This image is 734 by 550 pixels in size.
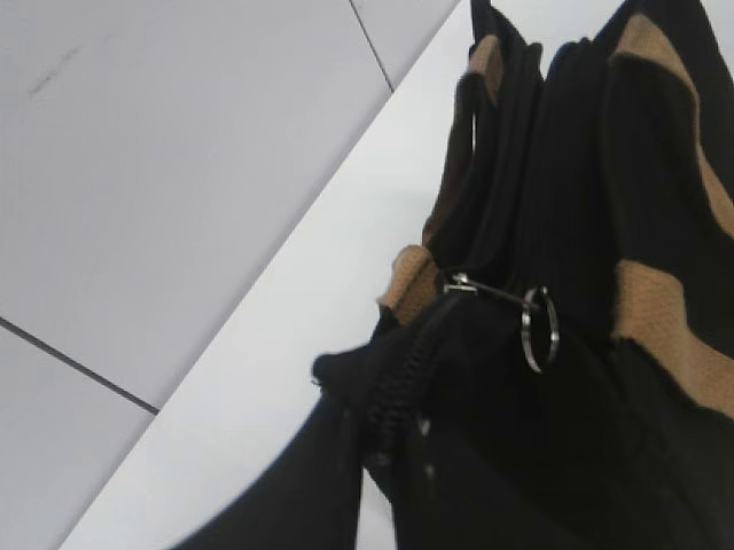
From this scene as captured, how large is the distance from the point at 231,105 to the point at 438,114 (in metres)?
0.17

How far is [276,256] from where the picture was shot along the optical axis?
462 millimetres

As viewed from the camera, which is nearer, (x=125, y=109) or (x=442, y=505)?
(x=442, y=505)

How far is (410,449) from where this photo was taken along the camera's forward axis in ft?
0.28

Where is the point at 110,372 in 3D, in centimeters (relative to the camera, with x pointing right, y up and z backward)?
(-19.7, -8.6, -43.0)

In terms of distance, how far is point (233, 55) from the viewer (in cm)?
44.0

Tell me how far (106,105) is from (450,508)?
1.249 feet

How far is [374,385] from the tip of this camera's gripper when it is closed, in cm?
2.7

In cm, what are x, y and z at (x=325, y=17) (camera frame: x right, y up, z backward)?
(-4.0, 21.4, -50.1)

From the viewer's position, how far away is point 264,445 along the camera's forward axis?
36.9cm

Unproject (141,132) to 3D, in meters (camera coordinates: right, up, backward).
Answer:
(-0.161, 0.090, -0.399)

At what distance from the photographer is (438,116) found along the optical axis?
47.3 cm

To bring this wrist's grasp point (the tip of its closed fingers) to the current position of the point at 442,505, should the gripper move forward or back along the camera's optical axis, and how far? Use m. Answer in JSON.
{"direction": "back", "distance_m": 0.050}

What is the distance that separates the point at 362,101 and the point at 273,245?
0.17 metres

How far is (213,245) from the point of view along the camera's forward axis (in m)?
0.47

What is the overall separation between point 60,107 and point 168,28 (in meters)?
0.09

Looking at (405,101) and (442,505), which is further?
(405,101)

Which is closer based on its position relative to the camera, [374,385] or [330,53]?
[374,385]

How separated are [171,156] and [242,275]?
12.3 cm

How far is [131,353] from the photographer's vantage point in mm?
438

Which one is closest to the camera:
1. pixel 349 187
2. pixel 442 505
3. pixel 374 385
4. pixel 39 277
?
pixel 442 505

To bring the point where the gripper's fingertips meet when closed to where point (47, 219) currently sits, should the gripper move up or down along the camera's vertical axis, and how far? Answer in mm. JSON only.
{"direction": "up", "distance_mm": 58}

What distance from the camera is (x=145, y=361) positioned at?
0.45 meters

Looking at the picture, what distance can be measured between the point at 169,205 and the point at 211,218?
4.0 centimetres

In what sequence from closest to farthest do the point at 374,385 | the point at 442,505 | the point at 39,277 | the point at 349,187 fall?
1. the point at 442,505
2. the point at 374,385
3. the point at 39,277
4. the point at 349,187

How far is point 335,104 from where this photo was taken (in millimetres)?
535

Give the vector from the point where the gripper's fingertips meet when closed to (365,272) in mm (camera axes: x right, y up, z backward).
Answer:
(-6, 23, -295)
